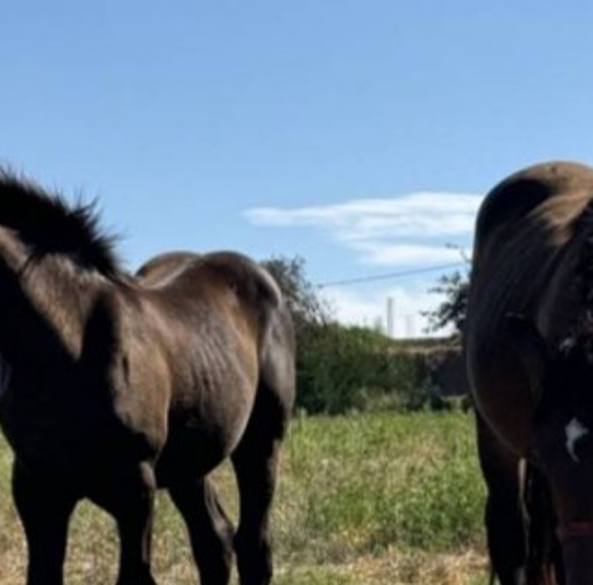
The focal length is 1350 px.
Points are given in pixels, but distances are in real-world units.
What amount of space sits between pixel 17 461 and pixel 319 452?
8.39 meters

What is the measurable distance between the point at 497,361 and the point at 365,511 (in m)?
3.81

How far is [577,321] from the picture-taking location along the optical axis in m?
4.30

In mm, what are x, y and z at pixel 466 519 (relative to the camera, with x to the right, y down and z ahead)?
(1111, 1485, 8793)

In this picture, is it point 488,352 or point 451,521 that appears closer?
point 488,352

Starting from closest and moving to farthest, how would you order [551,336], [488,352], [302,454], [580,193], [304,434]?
[551,336]
[488,352]
[580,193]
[302,454]
[304,434]

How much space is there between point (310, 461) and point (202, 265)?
21.1 ft

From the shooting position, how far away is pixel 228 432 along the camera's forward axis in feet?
17.7

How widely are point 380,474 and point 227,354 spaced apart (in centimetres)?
566

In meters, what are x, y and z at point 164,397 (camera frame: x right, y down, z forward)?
(-0.49, 0.39, 4.98)

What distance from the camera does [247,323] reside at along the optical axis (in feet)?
19.7

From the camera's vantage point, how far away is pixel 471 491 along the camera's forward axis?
9.25 metres

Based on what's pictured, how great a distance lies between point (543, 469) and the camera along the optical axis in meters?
4.10

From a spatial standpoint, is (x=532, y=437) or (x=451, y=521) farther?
(x=451, y=521)

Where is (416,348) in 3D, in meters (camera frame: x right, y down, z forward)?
(3.34, 1.59, 37.90)

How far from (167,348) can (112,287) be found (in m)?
0.32

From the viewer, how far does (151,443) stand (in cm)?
480

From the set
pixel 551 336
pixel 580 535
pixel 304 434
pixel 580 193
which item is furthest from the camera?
pixel 304 434

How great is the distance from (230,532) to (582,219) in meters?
2.07

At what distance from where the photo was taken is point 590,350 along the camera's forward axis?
4012mm

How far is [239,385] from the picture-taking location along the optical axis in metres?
5.56

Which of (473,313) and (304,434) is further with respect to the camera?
(304,434)

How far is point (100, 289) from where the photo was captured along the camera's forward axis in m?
5.07
